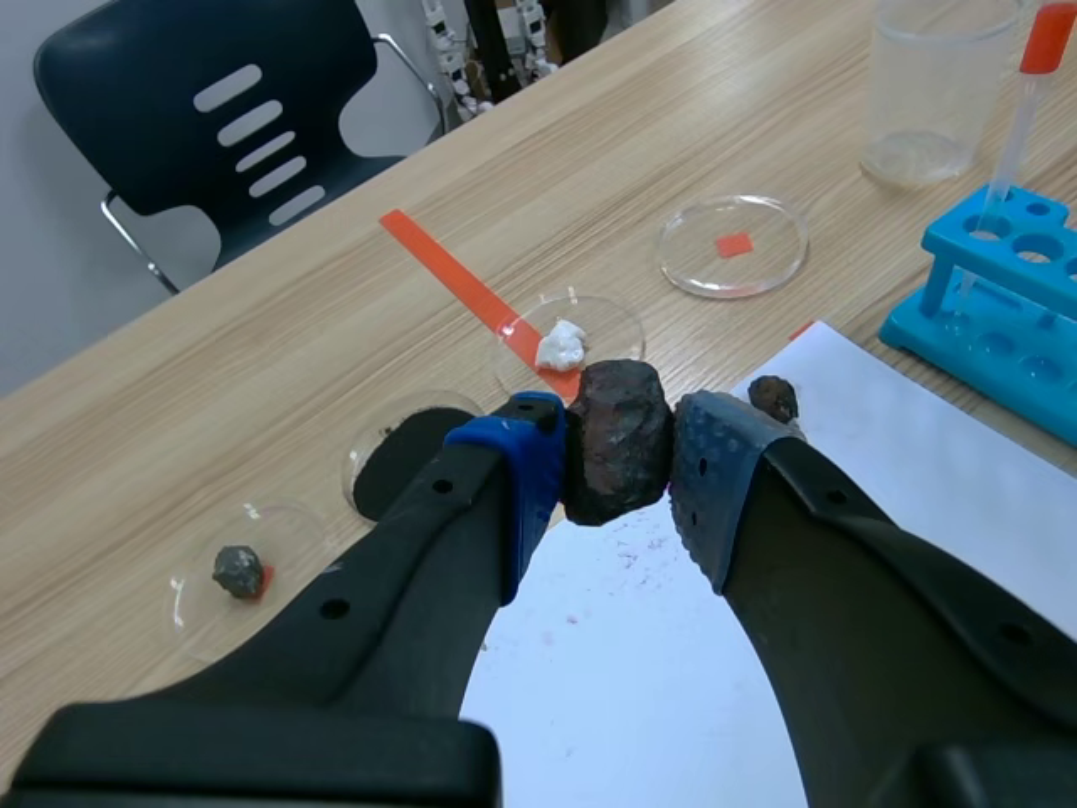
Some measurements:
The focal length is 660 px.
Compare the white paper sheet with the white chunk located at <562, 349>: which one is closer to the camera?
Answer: white paper sheet
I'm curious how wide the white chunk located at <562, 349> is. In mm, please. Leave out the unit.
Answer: 26
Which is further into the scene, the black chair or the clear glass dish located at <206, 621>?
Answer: black chair
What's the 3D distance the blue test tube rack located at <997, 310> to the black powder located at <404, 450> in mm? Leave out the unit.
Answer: 317
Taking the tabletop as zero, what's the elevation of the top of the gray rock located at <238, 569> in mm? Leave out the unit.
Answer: 22
